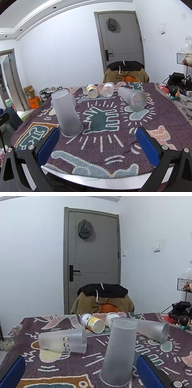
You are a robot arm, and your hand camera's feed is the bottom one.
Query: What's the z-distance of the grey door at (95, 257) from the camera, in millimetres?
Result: around 1948 mm
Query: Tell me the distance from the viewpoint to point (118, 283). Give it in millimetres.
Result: around 2128 mm
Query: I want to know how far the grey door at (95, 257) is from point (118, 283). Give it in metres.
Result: around 0.561 m
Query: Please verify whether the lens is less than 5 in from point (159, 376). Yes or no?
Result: yes
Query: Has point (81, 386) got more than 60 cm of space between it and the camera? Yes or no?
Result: no
